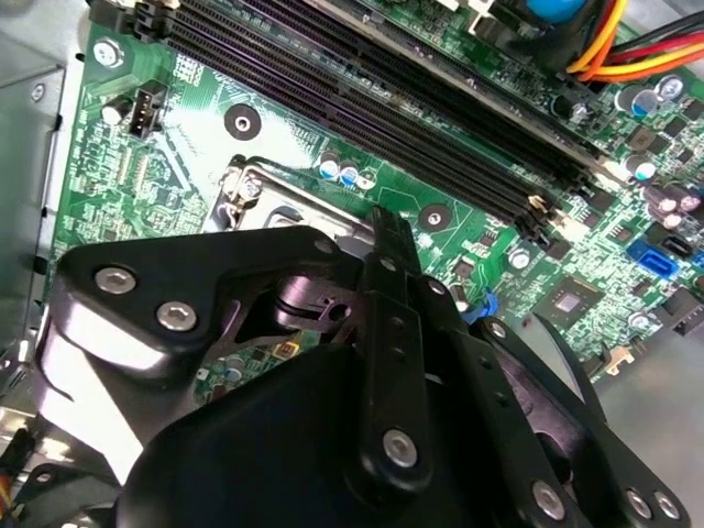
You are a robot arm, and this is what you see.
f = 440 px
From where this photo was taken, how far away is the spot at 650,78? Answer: Roughly 13.4 cm
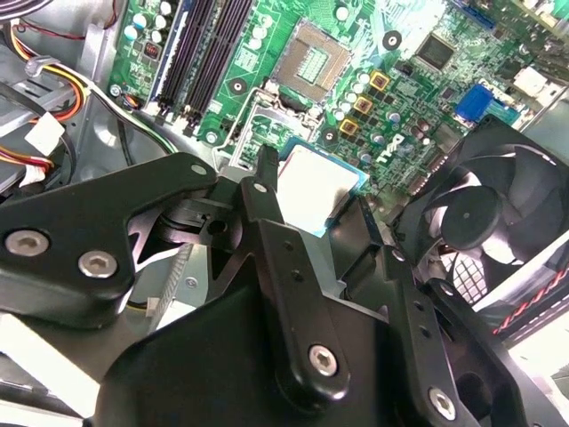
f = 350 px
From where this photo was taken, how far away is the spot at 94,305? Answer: Roughly 6.3 cm
